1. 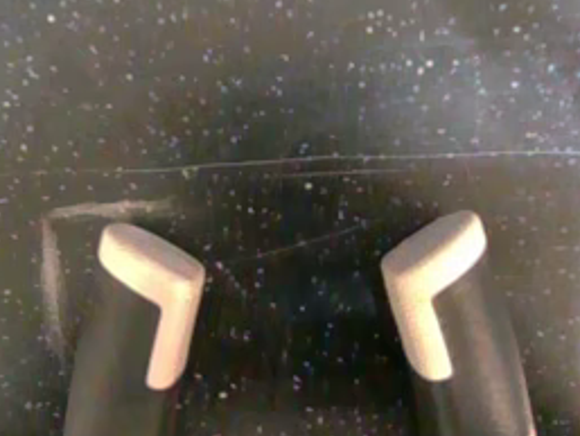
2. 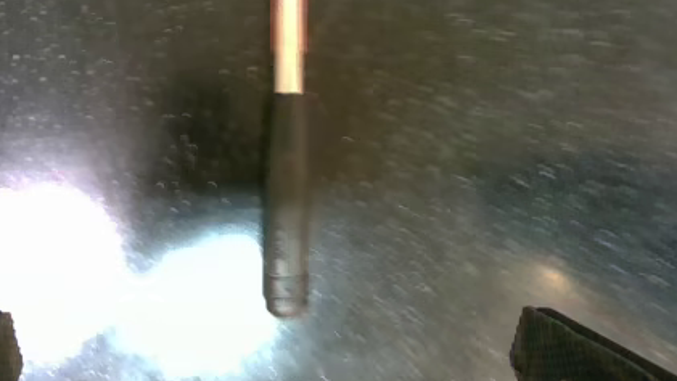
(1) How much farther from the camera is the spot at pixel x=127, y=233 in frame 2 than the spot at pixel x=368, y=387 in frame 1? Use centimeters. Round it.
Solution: 9
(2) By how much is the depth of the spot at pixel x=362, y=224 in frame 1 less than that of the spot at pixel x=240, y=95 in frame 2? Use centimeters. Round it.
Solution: 9
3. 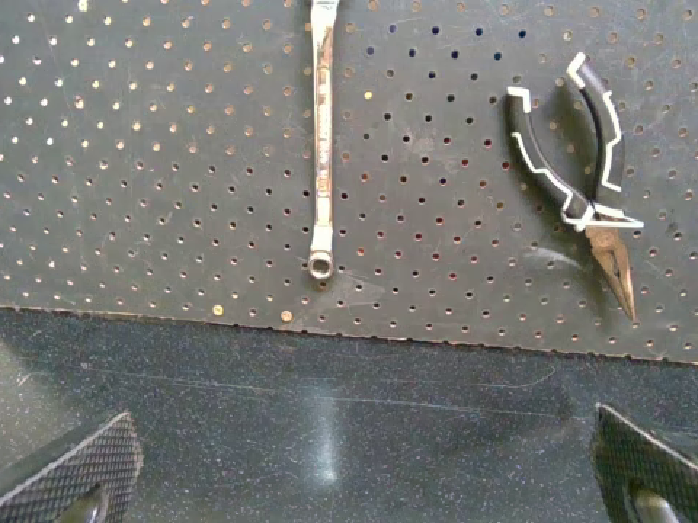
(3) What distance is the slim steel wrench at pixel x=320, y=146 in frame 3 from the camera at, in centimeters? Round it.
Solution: 30
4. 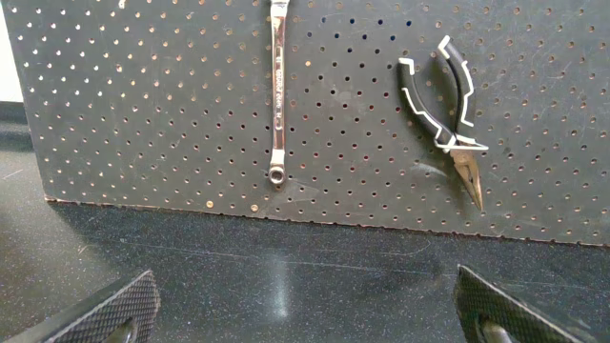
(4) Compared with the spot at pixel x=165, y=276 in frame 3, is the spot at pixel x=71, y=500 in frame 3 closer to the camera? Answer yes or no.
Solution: Yes.
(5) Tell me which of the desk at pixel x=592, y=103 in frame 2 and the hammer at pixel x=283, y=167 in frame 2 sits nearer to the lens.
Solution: hammer
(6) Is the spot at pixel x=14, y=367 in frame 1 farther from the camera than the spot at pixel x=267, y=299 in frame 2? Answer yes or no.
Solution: No.
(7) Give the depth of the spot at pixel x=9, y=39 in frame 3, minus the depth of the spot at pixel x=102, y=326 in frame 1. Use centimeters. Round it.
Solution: 23
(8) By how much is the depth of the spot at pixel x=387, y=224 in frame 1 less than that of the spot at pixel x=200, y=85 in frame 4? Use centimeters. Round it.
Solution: 22
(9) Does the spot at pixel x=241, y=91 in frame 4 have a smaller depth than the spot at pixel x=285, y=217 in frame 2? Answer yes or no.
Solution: No.
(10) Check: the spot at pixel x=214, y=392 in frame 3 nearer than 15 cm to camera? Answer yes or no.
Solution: No.
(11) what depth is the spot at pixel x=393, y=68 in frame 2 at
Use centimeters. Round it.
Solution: 20
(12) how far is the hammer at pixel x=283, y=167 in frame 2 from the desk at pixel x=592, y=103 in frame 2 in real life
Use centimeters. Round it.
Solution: 13
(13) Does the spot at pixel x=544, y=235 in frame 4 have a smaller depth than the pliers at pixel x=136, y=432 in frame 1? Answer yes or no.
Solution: No.
